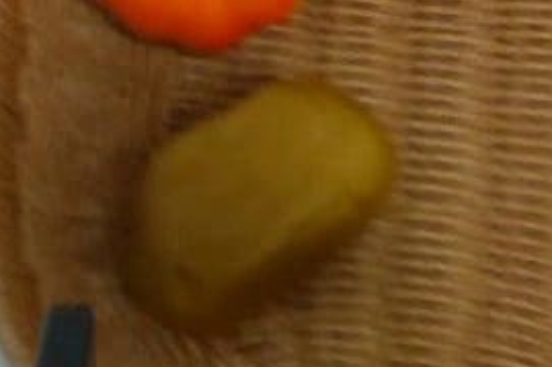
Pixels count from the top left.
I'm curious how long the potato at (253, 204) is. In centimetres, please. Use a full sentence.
The longest side of the potato at (253, 204) is approximately 9 cm.
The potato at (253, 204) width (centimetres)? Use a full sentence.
The real width of the potato at (253, 204) is roughly 6 cm.
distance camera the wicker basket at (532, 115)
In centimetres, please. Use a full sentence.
In this image, the depth of the wicker basket at (532, 115) is roughly 41 cm.
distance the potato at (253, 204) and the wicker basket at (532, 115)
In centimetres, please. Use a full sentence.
The segment joining the potato at (253, 204) and the wicker basket at (532, 115) has a length of 10 cm.
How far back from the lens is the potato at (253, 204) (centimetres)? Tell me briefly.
The potato at (253, 204) is at a depth of 37 cm.
